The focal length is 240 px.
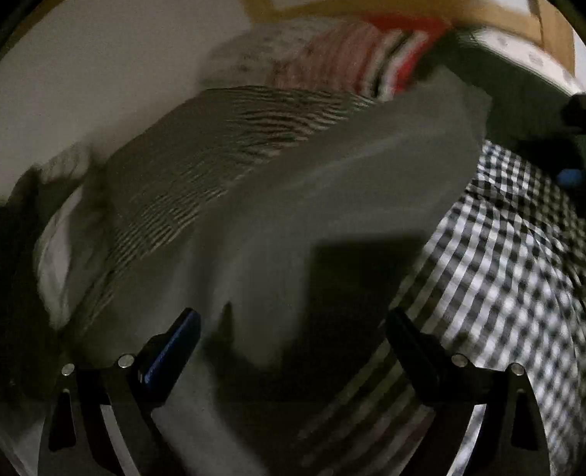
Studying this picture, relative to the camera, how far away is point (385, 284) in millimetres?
133

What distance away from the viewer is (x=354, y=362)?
0.113 metres

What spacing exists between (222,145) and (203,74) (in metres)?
0.611

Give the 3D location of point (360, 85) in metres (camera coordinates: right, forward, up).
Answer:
(0.108, 0.317, 0.248)

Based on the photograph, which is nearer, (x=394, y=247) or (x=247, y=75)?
(x=394, y=247)

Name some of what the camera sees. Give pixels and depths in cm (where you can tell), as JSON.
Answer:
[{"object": "grey striped cloth", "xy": [205, 154], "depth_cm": 34.6}, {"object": "black-and-white checked bedspread", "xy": [520, 262]}, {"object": "red striped garment", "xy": [358, 57], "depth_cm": 30.7}, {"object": "large grey knitted garment", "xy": [305, 207]}]

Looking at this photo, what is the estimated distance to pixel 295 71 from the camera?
0.413 m

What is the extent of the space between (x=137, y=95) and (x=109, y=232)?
68.3cm

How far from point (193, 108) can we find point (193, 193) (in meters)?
0.511

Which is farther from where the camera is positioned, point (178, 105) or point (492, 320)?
point (178, 105)

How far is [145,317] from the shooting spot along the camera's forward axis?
161mm

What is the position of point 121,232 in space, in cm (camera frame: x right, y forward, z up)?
(-25.5, 28.8, 1.2)

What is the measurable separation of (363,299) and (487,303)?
0.266 feet

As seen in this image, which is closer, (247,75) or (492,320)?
(492,320)

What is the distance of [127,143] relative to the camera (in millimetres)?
688

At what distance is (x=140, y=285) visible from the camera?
0.188 m

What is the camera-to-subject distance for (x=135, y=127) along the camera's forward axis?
2.266ft

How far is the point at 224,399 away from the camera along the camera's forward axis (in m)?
0.113
